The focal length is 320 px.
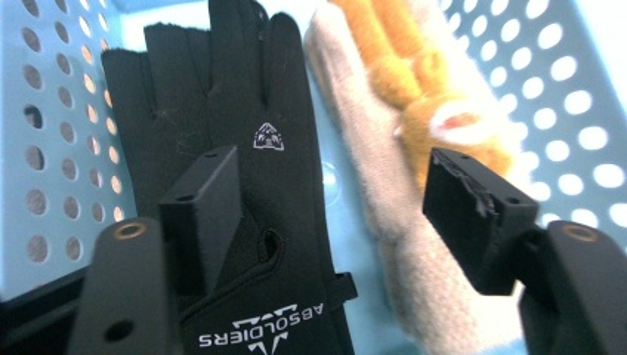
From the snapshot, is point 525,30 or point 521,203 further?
point 525,30

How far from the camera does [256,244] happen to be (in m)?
0.135

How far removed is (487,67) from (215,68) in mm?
136

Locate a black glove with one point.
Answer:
(222, 141)

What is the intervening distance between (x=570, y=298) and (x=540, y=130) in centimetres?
11.1

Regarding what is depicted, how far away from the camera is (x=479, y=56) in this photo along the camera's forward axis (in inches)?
6.57

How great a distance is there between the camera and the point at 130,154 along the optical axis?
5.63 inches

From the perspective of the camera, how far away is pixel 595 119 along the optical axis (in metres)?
0.120

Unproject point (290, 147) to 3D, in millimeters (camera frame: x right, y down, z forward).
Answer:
(-11, -14, 150)

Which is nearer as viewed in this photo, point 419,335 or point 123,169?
point 419,335

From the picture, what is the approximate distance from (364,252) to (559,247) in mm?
109

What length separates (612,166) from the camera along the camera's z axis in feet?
0.384

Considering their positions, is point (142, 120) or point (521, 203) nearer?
point (521, 203)

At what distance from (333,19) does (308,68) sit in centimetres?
2.9

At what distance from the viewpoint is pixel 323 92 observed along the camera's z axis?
0.178 m

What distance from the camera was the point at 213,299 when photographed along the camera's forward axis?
0.123m

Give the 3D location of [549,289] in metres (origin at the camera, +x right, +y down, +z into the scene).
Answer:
(0.046, 0.022, 0.062)

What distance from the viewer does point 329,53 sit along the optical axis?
0.551 feet
